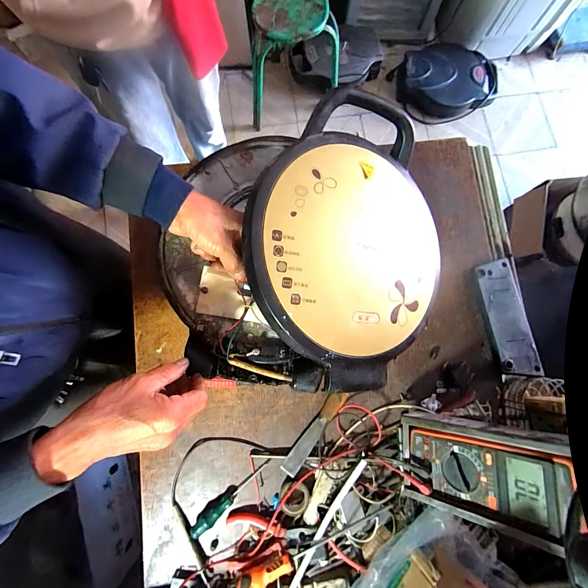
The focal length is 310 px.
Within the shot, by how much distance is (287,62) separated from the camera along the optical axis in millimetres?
1446

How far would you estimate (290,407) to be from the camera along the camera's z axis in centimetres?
48.6

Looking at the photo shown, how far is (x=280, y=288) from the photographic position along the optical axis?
36.3 centimetres

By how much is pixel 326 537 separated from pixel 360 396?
19.7cm

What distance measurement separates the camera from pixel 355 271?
0.399 m

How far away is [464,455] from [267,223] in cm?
38.0

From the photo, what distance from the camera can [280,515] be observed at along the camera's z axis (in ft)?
1.483

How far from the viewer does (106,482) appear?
107.5 centimetres

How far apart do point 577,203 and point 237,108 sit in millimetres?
1478

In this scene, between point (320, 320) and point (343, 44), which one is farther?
point (343, 44)

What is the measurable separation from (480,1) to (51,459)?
6.826ft

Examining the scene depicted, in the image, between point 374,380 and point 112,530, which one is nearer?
point 374,380

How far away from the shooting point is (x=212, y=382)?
0.465 metres

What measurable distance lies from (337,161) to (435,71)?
146.3 cm

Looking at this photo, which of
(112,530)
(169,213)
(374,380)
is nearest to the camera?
(169,213)

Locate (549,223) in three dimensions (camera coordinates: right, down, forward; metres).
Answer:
(0.910, -0.249, 1.102)

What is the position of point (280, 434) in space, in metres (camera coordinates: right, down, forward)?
(-0.020, 0.218, 0.479)

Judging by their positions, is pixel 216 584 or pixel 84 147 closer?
pixel 84 147

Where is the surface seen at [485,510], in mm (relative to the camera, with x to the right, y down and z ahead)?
(226, 256, 365)

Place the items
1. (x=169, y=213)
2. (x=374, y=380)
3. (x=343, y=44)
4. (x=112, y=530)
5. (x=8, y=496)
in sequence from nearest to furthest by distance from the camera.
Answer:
(x=8, y=496) < (x=169, y=213) < (x=374, y=380) < (x=112, y=530) < (x=343, y=44)

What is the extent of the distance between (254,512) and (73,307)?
37.8 cm

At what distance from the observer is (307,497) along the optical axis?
0.452 m

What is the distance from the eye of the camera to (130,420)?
0.966 ft
